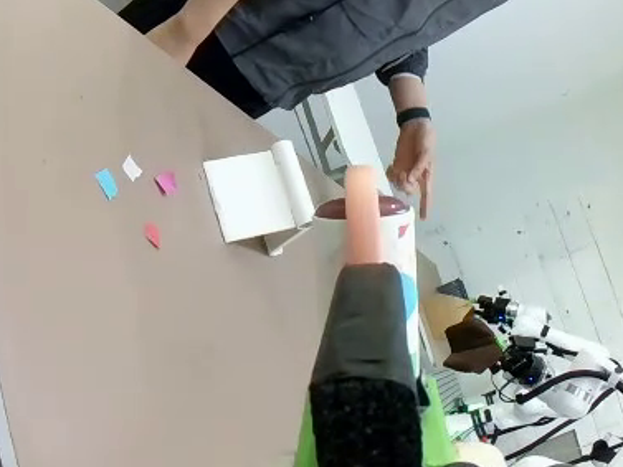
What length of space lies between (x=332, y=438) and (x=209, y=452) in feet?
1.354

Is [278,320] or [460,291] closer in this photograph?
[278,320]

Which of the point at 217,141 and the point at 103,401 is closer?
the point at 103,401

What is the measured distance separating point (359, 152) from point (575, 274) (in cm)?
280.6

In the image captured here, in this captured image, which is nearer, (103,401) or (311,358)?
(103,401)

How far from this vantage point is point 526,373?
1318mm

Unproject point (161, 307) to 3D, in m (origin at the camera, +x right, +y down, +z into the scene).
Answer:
(-0.130, 0.063, 0.499)

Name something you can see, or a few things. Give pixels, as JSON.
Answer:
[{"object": "pinkish rod", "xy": [361, 210]}]

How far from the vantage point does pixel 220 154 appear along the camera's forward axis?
29.28 inches

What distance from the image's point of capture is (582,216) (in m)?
3.991

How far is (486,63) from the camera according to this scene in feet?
12.122

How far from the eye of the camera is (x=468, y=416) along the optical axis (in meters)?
2.403

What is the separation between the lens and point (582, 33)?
11.222 feet

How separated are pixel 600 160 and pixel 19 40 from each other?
14.017ft

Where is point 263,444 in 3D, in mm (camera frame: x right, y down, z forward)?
(-49, 210, 568)

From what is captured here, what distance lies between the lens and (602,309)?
379.7 cm

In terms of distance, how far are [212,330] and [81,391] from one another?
20.3 centimetres

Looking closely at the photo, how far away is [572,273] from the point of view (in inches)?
155.68
